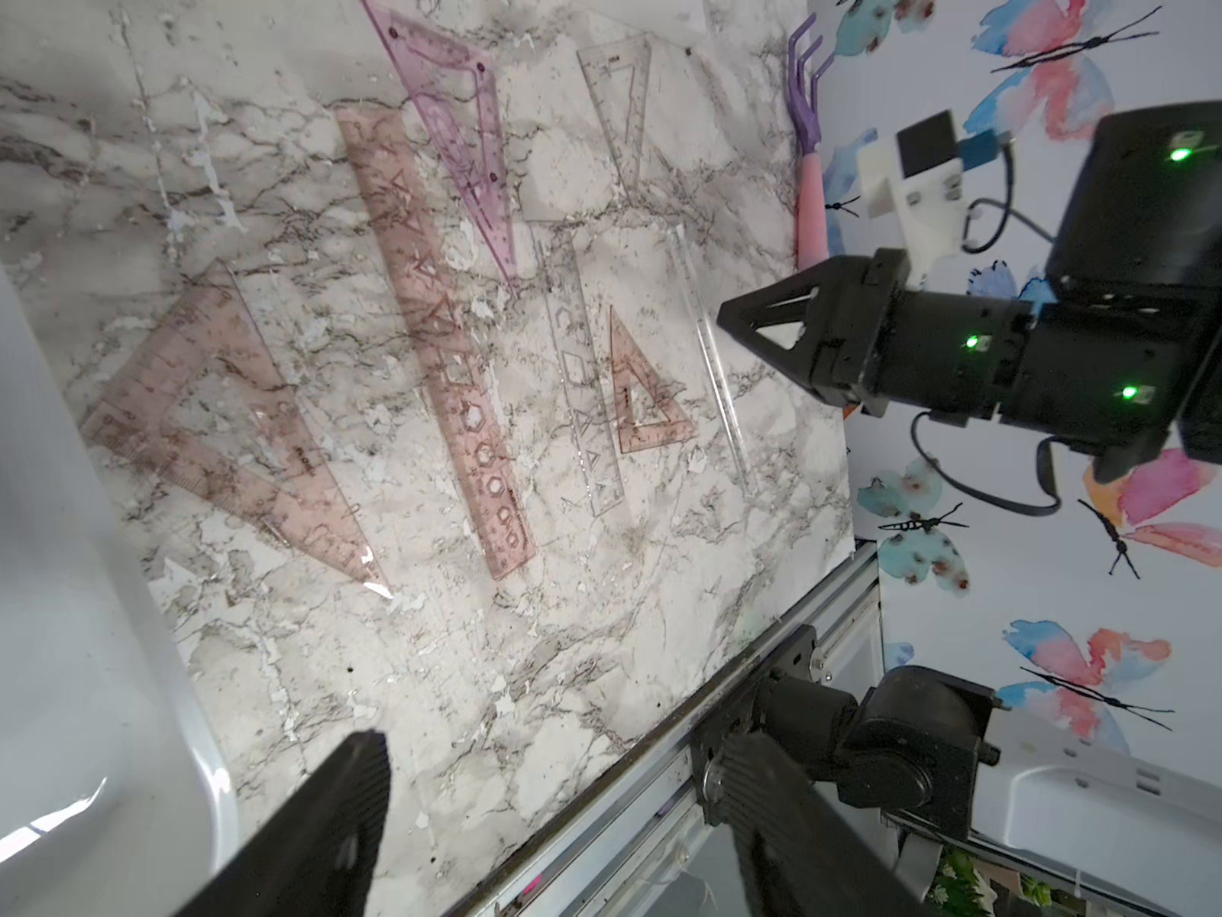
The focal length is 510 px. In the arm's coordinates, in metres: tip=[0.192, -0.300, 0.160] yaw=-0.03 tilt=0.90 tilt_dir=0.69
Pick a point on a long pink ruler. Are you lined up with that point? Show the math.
Long pink ruler: at (373, 128)
Where the gripper would land if lowered vertically: (299, 627)
Gap right in the image ≈ 0.020 m
Gap up in the image ≈ 0.199 m
Image right, in the arm's axes = (cos(yaw), sin(yaw)) = (cos(-0.03), sin(-0.03)) = (1.000, -0.030)
Image up, in the arm's axes = (-sin(yaw), cos(yaw)) = (0.030, 1.000)
Move = gap right × image right + gap up × image up = 0.020 × (1.000, -0.030) + 0.199 × (0.030, 1.000) = (0.026, 0.198) m
Goal = tip + move = (0.192, -0.300) + (0.026, 0.198) = (0.218, -0.102) m
Length of the move = √(0.026² + 0.198²) = 0.200 m
Lined up (within 0.02 m)? 0.200 ≥ 0.02, so no
